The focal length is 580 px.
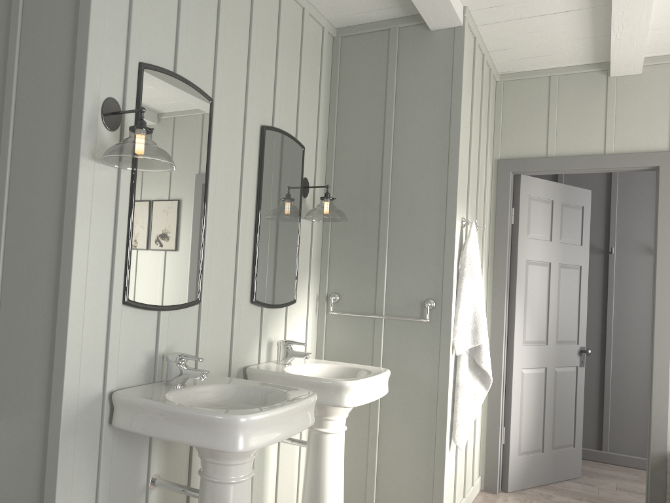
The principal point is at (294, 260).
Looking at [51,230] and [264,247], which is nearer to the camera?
[51,230]

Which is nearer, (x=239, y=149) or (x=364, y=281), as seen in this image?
(x=239, y=149)

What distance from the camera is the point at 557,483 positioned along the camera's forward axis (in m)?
4.04

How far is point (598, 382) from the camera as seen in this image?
15.4 ft

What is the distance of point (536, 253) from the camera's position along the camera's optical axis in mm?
3939

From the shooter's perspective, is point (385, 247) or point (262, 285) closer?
point (262, 285)

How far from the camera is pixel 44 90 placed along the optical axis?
1897 mm

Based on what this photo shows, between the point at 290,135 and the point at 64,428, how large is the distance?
5.78 ft

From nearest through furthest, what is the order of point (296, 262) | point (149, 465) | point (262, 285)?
point (149, 465), point (262, 285), point (296, 262)

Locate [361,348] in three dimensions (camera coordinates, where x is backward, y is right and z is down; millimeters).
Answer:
(-3192, 369, 486)

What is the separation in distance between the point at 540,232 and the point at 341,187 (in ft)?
5.19

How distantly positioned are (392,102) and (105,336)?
206cm

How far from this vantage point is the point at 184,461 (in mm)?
2292

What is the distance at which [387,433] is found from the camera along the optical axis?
310 centimetres

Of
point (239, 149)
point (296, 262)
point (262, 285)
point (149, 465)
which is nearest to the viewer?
point (149, 465)

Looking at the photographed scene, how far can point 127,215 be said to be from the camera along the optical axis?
196cm

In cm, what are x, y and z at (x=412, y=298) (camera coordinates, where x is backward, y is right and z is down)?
(-308, 63, 20)

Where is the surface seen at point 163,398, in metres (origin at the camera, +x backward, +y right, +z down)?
(-1.88, -0.42, 0.45)

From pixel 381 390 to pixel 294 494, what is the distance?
91cm

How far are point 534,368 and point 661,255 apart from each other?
1.07 m

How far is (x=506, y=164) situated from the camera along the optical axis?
3852 mm

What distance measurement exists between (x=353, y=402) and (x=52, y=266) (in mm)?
1298

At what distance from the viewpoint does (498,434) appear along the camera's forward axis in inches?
148
